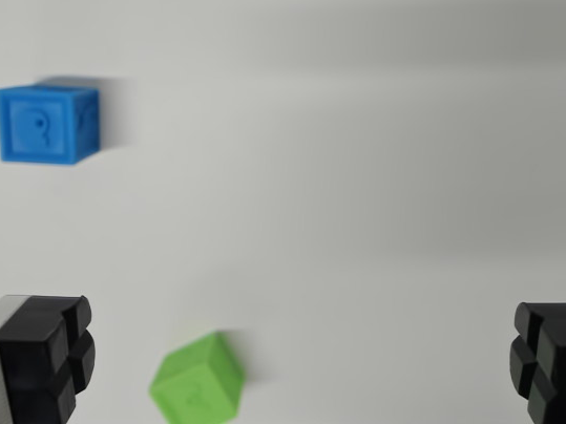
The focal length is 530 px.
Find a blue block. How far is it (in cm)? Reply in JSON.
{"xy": [48, 123], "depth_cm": 38.8}
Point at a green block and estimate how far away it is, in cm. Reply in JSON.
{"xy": [197, 382], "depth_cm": 43.1}
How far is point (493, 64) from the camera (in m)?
0.43
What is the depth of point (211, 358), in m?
0.44
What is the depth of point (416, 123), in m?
0.44
